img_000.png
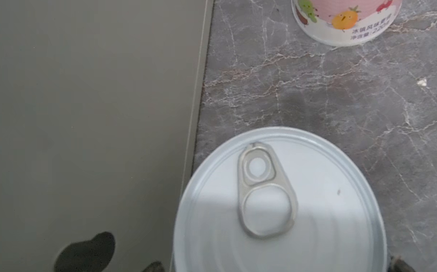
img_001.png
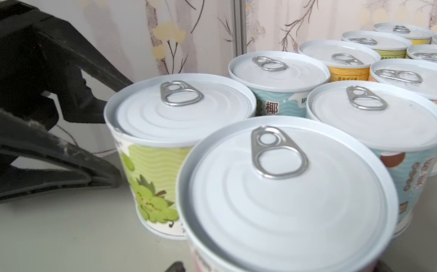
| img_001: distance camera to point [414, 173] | 0.094 metres. |
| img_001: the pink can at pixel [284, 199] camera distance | 0.077 metres. |
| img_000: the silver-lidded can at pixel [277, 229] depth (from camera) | 0.085 metres. |
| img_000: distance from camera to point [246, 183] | 0.093 metres. |
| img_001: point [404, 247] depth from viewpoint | 0.114 metres. |
